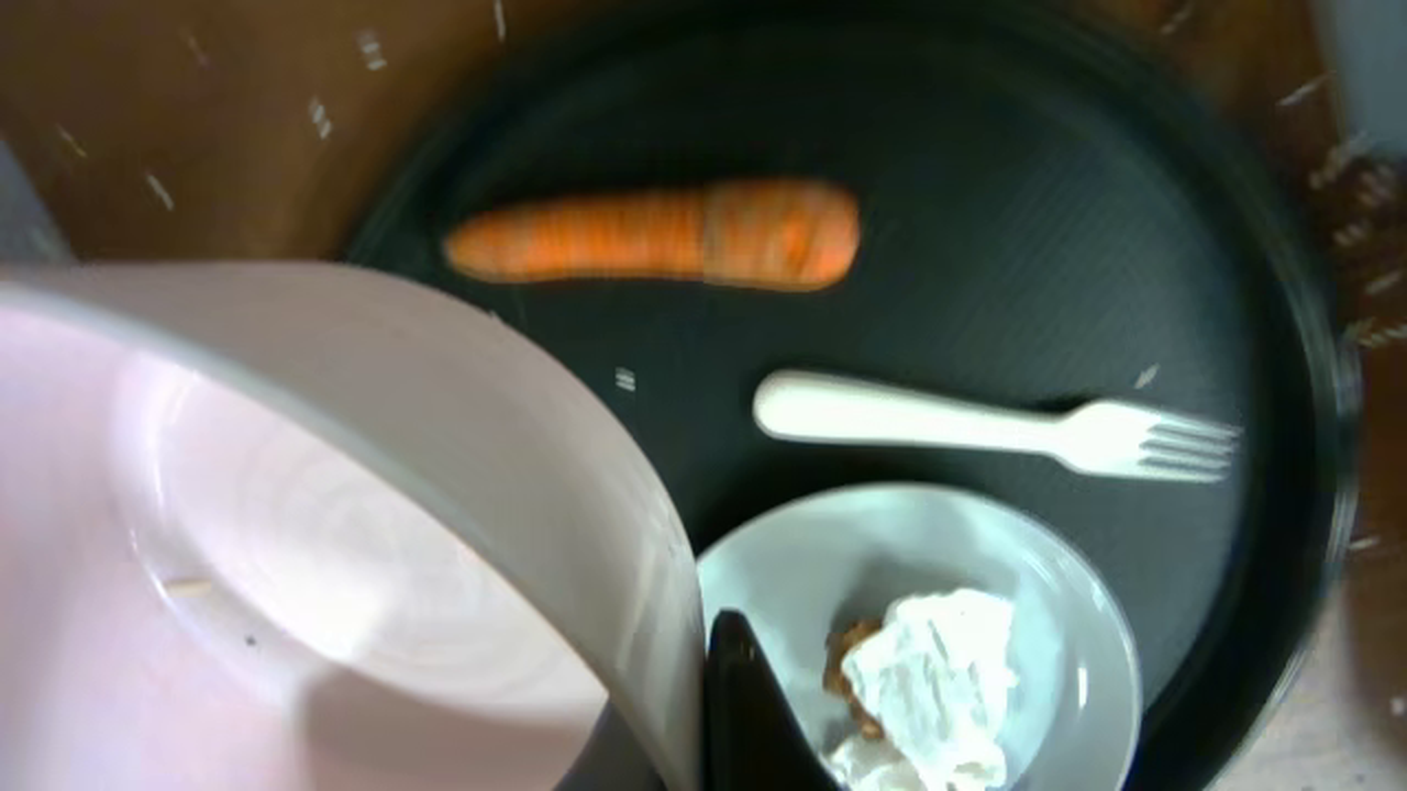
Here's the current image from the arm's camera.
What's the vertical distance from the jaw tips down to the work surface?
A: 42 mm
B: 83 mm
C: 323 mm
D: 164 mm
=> D
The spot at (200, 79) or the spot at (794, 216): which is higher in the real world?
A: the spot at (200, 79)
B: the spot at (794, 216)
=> B
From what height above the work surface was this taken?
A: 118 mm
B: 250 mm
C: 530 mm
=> B
